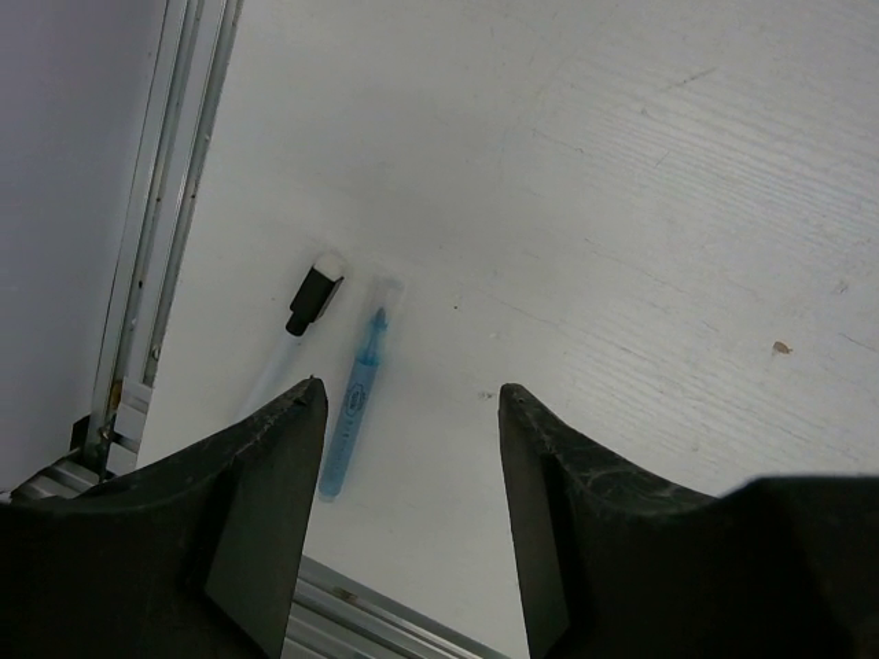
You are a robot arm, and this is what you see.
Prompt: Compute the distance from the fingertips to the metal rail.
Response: 180 mm

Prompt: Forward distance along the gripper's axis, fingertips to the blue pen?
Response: 50 mm

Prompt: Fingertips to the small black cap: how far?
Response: 100 mm

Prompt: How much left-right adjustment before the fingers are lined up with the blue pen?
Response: left 29 mm

